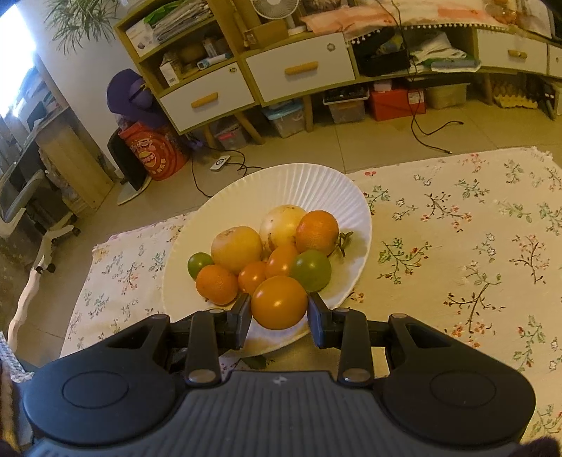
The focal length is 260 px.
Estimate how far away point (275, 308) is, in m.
0.134
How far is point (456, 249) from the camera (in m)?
0.194
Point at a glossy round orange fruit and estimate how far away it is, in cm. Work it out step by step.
Location: (279, 302)
Endpoints: (258, 322), (300, 284)
Apparent size = √((300 - 258)² + (322 - 284)²) = 57 px
Real size ≈ 3.1 cm
Depth = focal length × real size / apparent size = 260 × 3.1 / 57 = 14.1 cm
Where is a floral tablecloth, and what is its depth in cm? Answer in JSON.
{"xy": [456, 246], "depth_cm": 19.5}
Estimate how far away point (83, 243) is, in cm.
123.9
